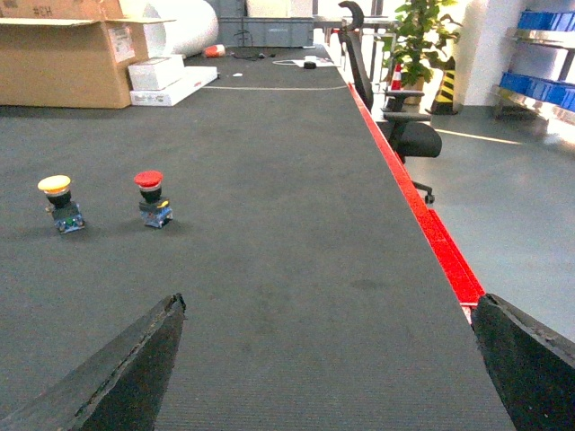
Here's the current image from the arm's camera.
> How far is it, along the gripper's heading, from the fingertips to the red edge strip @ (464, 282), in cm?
Roughly 27.6 cm.
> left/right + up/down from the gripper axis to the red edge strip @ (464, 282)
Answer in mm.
Right: 197 mm; down: 217 mm.
